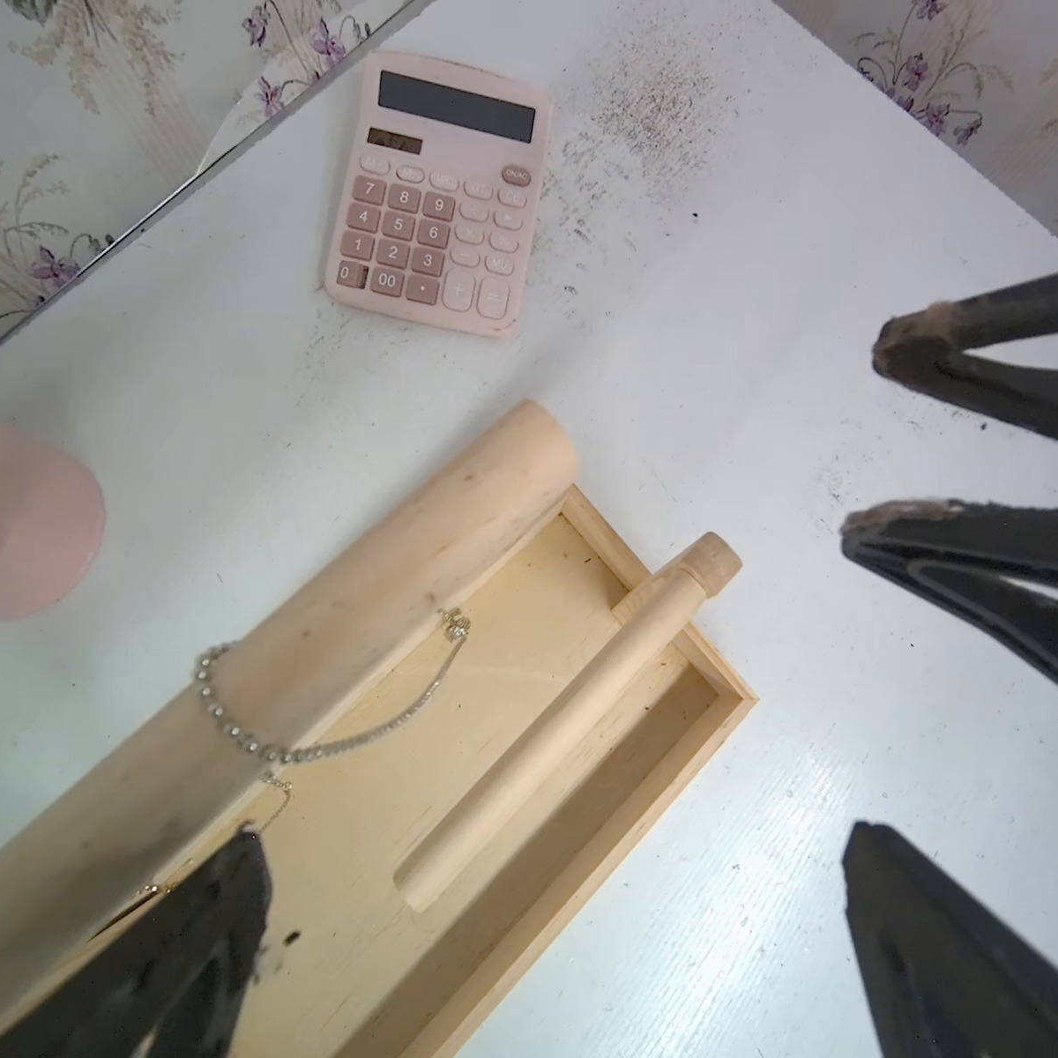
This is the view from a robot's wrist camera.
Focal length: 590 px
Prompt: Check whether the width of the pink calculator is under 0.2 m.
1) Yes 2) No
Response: 1) Yes

